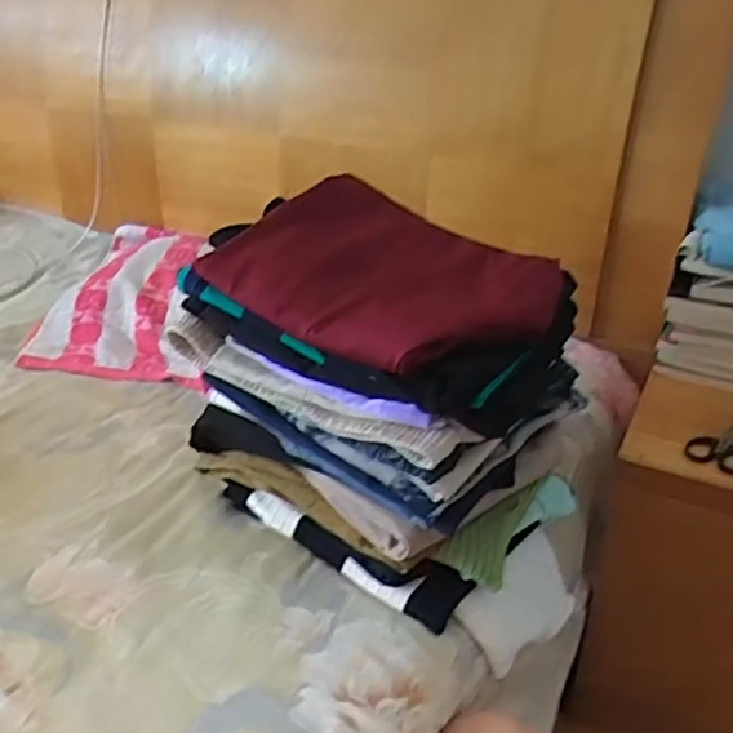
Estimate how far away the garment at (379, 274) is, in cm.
69.1
